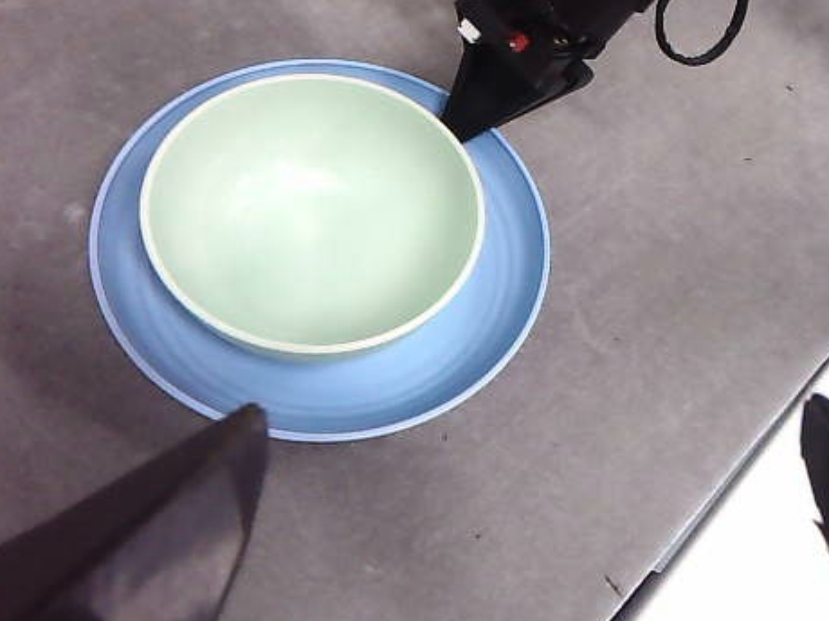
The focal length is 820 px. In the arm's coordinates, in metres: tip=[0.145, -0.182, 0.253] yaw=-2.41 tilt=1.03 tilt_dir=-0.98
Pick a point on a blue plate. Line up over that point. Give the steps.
Blue plate: pixel (510, 265)
Where the gripper would land: below the image
Offset right in the image ≈ 0.033 m
Offset up in the image ≈ 0.180 m
Image right, in the arm's axes = (cos(yaw), sin(yaw)) = (cos(-2.41), sin(-2.41)) = (-0.744, -0.668)
Image up, in the arm's axes = (-sin(yaw), cos(yaw)) = (0.668, -0.744)
Move = offset right × image right + offset up × image up = 0.033 × (-0.744, -0.668) + 0.180 × (0.668, -0.744) = (0.096, -0.156) m
New position = tip + move = (0.145, -0.182) + (0.096, -0.156) = (0.241, -0.338) m
Distance to move = √(0.096² + (-0.156)²) = 0.183 m
Lined up before the move (within 0.02 m)? 0.183 ≥ 0.02, so no
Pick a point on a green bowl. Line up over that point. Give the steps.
Green bowl: pixel (310, 213)
Where the gripper would land: below the image
Offset right in the image ≈ -0.067 m
Offset up in the image ≈ 0.197 m
Image right, in the arm's axes = (cos(yaw), sin(yaw)) = (cos(-2.41), sin(-2.41)) = (-0.744, -0.668)
Image up, in the arm's axes = (-sin(yaw), cos(yaw)) = (0.668, -0.744)
Move = offset right × image right + offset up × image up = -0.067 × (-0.744, -0.668) + 0.197 × (0.668, -0.744) = (0.181, -0.102) m
New position = tip + move = (0.145, -0.182) + (0.181, -0.102) = (0.326, -0.284) m
Distance to move = √(0.181² + (-0.102)²) = 0.208 m
Lined up before the move (within 0.02 m)? 0.208 ≥ 0.02, so no
